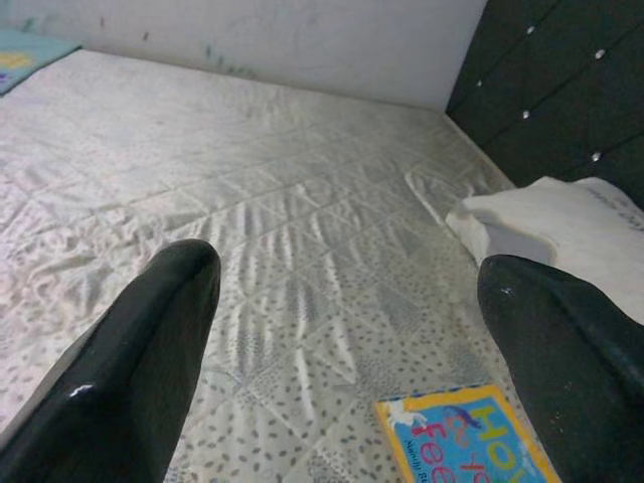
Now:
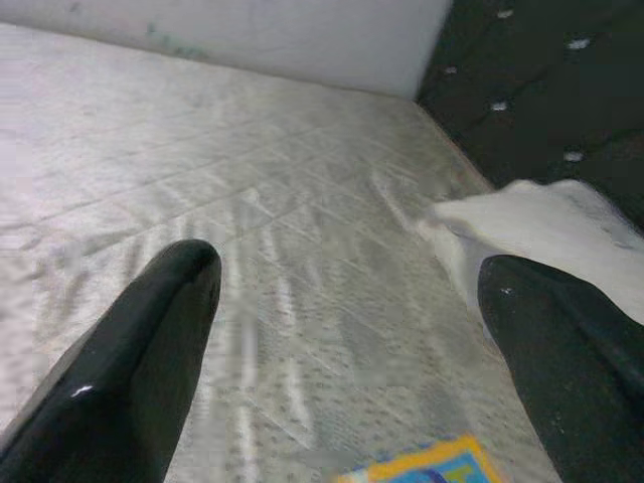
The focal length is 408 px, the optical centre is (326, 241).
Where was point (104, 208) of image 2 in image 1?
[178, 196]
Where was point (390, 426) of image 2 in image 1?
[423, 373]
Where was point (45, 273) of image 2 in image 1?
[138, 242]
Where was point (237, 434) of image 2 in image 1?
[295, 367]
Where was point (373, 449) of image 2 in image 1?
[408, 388]
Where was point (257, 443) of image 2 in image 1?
[311, 375]
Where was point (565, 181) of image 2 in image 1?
[586, 179]
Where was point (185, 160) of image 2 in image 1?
[242, 160]
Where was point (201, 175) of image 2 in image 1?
[256, 172]
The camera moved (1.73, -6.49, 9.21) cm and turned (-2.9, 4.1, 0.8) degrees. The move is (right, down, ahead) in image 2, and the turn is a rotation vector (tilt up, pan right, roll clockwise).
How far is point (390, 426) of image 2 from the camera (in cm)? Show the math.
Match in image 1: (423, 373)
Lens distortion: small
Without the rotation = (423, 373) rotated by (2.9, -4.1, -0.8) degrees = (393, 348)
Disparity in y = 348 - 426 = -78 px
Pixels from centre = 348 - 241 = 107 px
Depth = (focal length * move down - pixels from centre * move ahead) / disparity = (408 * (-6.49) - 107 * 9.21) / (-78) = (-2647.92 - 985.47) / (-78) = -3633.39 / (-78) = 46.6 cm
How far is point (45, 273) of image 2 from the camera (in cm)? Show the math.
Match in image 1: (138, 242)
Lens distortion: small
Without the rotation = (138, 242) rotated by (2.9, -4.1, -0.8) degrees = (101, 224)
Disparity in x = 101 - 45 = 56 px
Pixels from centre = 101 - 326 = -225 px
Depth = (focal length * move right - pixels from centre * move ahead) / disparity = (408 * 1.73 - (-225) * 9.21) / 56 = (705.84 - (-2072.25)) / 56 = 2778.09 / 56 = 49.6 cm
